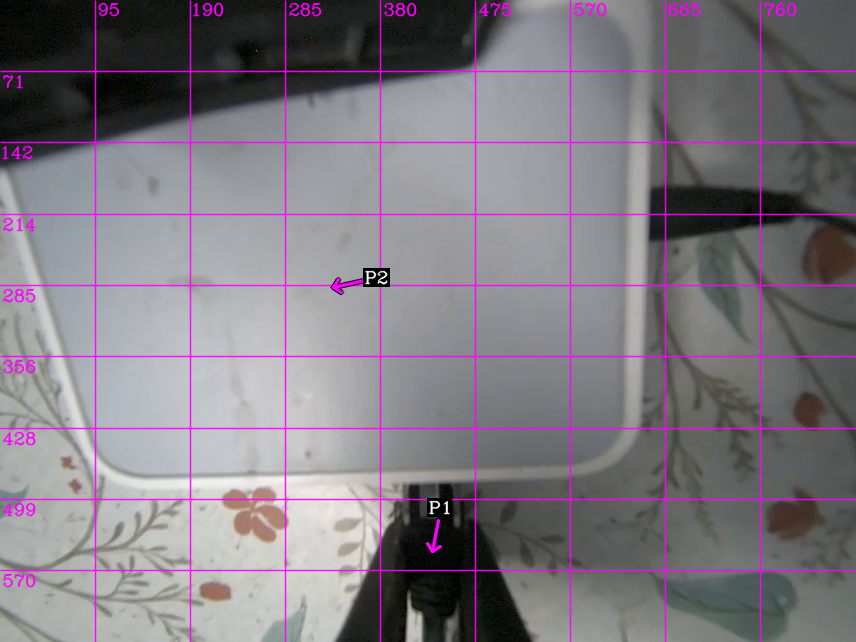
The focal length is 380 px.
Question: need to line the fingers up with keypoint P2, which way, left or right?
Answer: left

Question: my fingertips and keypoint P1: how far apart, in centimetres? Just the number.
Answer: 1.7

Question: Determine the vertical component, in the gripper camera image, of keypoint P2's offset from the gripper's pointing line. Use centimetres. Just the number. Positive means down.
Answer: -6.4

